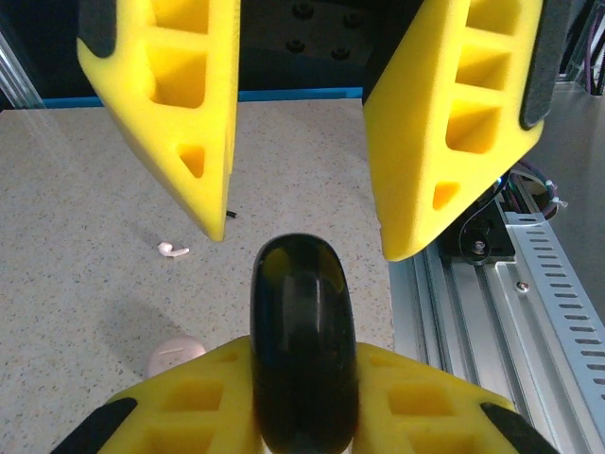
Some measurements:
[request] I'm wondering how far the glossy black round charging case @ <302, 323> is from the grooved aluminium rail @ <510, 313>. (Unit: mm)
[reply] ~317 mm
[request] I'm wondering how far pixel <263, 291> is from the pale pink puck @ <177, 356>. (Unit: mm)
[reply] ~259 mm
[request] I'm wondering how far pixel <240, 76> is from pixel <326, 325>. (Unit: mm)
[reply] ~687 mm
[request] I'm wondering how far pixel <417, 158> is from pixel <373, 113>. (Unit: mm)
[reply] ~40 mm
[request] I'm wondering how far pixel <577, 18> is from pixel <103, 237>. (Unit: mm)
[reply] ~734 mm
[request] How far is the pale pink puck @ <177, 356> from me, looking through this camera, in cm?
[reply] ~29.1 cm
